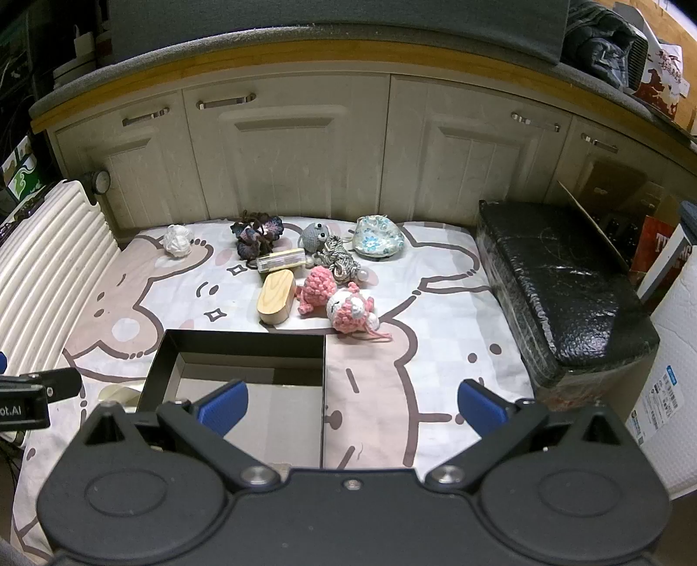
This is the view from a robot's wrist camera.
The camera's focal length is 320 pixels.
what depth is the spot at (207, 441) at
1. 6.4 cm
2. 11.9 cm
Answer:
1.
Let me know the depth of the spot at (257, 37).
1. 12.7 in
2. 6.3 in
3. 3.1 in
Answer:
1.
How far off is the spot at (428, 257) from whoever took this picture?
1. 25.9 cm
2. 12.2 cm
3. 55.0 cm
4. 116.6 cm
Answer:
3.
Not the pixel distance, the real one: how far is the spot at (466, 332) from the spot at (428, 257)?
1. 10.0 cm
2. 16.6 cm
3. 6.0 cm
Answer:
2.
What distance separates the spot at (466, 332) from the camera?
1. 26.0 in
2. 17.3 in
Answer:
2.
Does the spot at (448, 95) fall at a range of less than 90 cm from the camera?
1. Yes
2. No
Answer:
1.
